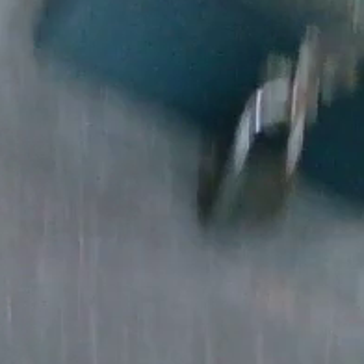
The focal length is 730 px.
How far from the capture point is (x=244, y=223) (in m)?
0.281

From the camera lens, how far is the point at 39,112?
260 mm

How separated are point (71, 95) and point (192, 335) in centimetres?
9.8

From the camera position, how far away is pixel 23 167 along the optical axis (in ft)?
0.806

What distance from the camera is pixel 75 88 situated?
27.4cm

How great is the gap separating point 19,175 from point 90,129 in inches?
1.46

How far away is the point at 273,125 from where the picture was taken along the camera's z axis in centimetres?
26.6

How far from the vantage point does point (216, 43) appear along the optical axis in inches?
9.89

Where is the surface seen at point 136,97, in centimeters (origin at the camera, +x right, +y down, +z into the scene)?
(-1.8, -3.1, 27.9)

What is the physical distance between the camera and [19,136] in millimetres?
251

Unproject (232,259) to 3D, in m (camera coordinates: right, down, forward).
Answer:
(0.018, 0.029, 0.278)

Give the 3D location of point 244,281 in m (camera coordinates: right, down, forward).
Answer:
(0.023, 0.037, 0.276)

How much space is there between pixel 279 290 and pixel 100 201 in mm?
78

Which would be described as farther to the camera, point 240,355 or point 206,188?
point 206,188

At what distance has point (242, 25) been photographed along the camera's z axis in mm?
243

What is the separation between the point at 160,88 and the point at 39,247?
7.7cm

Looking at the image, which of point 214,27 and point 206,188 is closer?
point 214,27

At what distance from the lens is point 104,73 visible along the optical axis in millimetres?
270

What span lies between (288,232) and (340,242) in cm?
2.7

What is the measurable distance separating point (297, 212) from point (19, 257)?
12.7 centimetres
